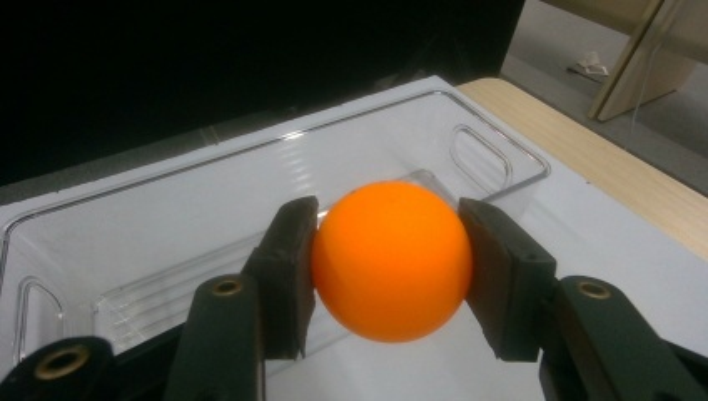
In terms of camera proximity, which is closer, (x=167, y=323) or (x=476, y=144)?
(x=167, y=323)

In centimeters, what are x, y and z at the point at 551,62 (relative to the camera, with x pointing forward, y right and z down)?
(189.9, 104.6, -72.5)

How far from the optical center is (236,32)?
103.1cm

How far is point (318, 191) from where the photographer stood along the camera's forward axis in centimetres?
25.9

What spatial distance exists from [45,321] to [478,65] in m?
1.37

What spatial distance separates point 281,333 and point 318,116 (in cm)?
31.4

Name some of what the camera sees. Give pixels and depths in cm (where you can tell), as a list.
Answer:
- orange ball (393,258): 7.0 cm
- clear tray (207,208)

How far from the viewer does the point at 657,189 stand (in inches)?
12.51

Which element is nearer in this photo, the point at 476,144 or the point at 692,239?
the point at 476,144

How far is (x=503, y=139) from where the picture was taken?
21.9 cm

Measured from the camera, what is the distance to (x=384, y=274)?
0.227ft

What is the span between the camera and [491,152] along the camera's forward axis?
230mm

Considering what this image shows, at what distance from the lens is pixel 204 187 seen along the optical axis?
208 millimetres

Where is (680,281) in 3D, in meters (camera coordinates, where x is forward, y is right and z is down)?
(0.232, 0.210, 0.052)

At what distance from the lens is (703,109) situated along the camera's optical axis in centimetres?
157.5

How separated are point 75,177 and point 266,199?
4.276 feet

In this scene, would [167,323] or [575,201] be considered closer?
[167,323]

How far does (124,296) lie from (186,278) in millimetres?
36
